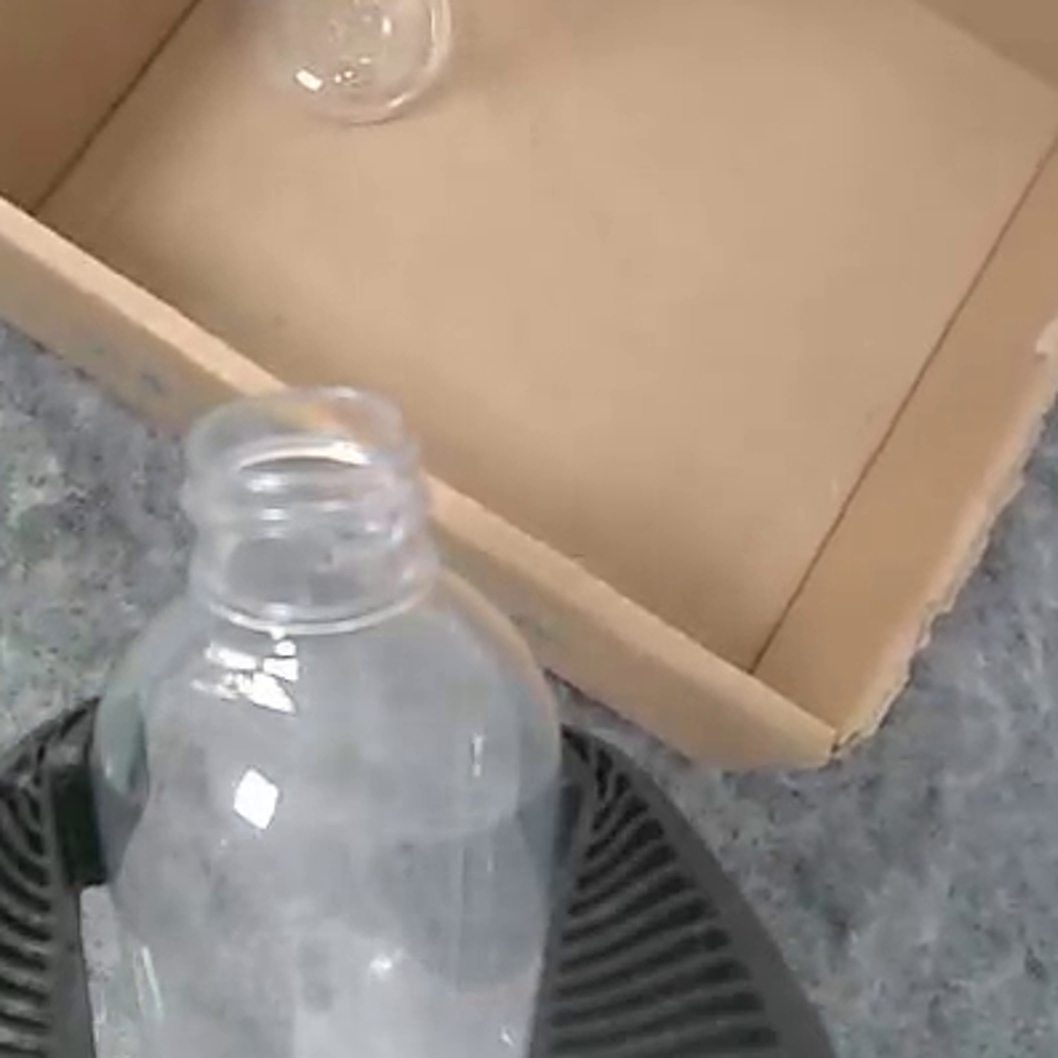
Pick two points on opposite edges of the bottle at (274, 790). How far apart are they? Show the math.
Actual span ≈ 4.4 cm
Opposite edges: (99, 790), (555, 790)
Apparent span = 555 - 99 = 456 px
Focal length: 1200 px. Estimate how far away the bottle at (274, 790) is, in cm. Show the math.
Depth = focal length * actual span / apparent span = 1200 * 4.4 / 456 = 11.6 cm
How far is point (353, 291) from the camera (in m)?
0.224
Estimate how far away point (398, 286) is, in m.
0.225
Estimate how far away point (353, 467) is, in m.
0.112
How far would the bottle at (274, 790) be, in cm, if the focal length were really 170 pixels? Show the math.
Depth = focal length * actual span / apparent span = 170 * 4.4 / 456 = 1.6 cm
